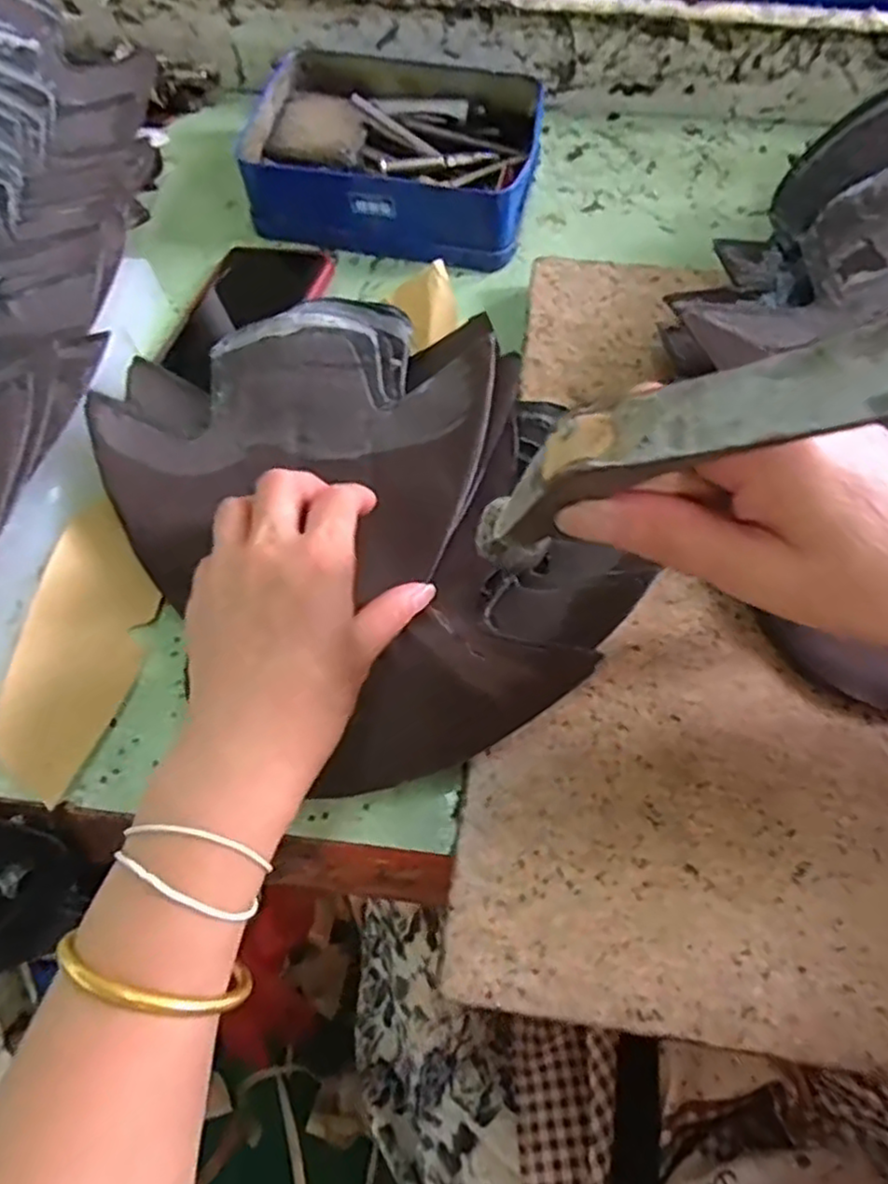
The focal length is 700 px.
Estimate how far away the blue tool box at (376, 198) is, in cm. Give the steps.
Edge pixels: (241, 134), (535, 177)
True size ≈ 19.3 cm
Apparent size = sqrt((535 - 241)^2 + (177 - 134)^2) = 297 px
Depth = focal length * true size / apparent size = 700 * 19.3 / 297 = 45.5 cm
